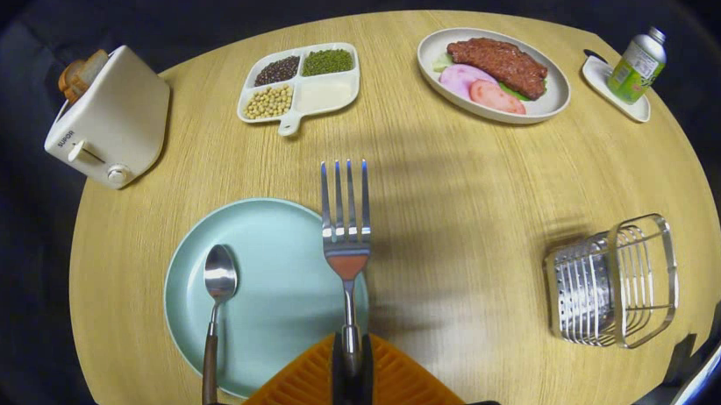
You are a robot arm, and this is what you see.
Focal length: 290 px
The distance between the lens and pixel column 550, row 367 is 0.188 m.
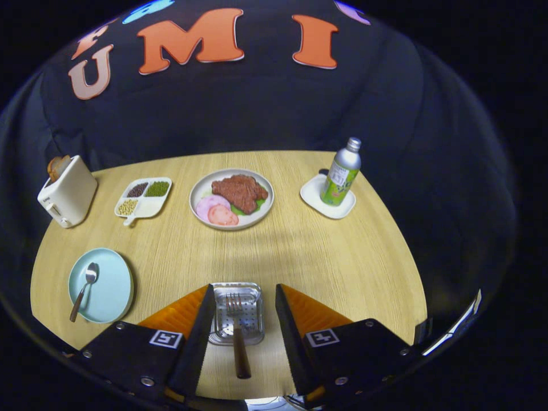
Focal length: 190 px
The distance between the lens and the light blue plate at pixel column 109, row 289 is 0.240 m.
